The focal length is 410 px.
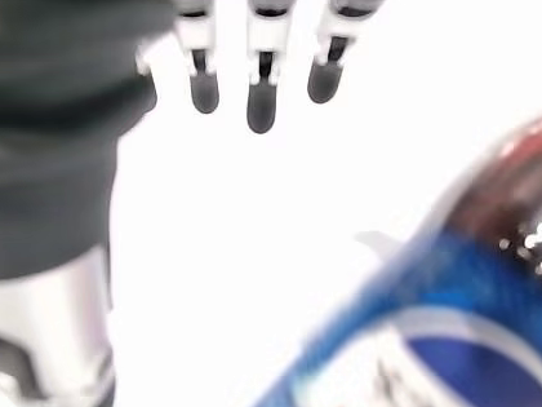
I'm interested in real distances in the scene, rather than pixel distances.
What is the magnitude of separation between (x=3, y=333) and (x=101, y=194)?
29 mm

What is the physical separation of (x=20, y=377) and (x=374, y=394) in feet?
0.235

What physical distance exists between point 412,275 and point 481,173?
0.038 meters

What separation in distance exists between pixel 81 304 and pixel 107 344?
1.6 cm

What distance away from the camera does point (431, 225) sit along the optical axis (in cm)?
12.0

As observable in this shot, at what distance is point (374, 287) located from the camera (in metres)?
0.109

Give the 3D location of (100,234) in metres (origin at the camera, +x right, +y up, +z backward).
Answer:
(-0.029, -0.005, -0.066)

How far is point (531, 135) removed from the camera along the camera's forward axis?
12.1 centimetres

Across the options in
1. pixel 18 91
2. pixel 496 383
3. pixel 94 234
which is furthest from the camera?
pixel 496 383

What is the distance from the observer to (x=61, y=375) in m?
0.069

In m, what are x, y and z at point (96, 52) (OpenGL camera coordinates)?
(-0.022, 0.019, -0.048)

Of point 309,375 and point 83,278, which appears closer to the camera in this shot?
point 83,278

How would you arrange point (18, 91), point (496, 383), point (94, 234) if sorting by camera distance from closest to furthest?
point (18, 91) → point (94, 234) → point (496, 383)

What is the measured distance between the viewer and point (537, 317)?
9.8 centimetres

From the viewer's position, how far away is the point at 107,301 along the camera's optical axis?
74 millimetres

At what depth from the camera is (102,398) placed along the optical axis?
78 mm

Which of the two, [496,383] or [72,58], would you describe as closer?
[72,58]

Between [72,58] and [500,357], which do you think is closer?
[72,58]

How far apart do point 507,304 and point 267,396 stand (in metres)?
0.063

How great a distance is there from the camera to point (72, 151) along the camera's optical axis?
0.172 feet

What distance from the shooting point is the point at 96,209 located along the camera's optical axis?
6.3cm

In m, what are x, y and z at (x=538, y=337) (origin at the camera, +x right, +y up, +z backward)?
(0.056, -0.029, -0.097)

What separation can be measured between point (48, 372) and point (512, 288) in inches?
3.90
